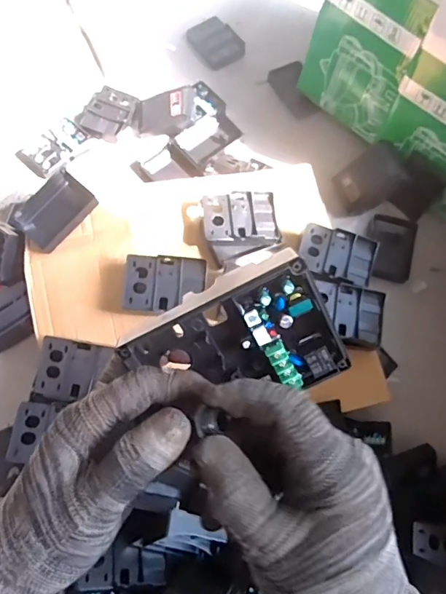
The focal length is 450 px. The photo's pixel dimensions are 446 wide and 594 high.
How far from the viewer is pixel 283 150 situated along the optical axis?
1.010m

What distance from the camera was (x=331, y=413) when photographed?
0.706 metres

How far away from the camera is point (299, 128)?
0.983 m

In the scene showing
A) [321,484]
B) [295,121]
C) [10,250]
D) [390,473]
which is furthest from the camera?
[295,121]

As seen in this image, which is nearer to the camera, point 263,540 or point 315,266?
point 263,540

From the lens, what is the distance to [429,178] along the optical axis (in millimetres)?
818

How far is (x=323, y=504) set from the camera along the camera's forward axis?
0.212 metres

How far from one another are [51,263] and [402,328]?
63.0 centimetres

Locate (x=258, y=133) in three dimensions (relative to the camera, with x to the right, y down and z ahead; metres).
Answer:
(0.079, -0.366, 1.018)

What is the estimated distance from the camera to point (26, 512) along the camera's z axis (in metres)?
0.229

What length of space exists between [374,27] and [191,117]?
0.367 m

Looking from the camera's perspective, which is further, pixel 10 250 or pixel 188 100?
pixel 188 100

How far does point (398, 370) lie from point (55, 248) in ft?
2.048

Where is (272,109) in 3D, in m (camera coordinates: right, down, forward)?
(0.112, -0.420, 1.016)

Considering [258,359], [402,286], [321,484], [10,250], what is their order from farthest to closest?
[402,286] > [10,250] > [258,359] > [321,484]

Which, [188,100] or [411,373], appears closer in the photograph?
[411,373]

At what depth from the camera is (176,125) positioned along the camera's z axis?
0.917m

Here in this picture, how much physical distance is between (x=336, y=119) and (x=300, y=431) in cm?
85.0

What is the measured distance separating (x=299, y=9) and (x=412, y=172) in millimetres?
541

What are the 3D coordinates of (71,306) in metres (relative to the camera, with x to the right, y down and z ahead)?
(-0.246, 0.016, 0.735)

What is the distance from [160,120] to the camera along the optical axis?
0.922 m

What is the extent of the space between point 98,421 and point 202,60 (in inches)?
37.65

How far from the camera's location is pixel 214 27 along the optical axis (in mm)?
1011
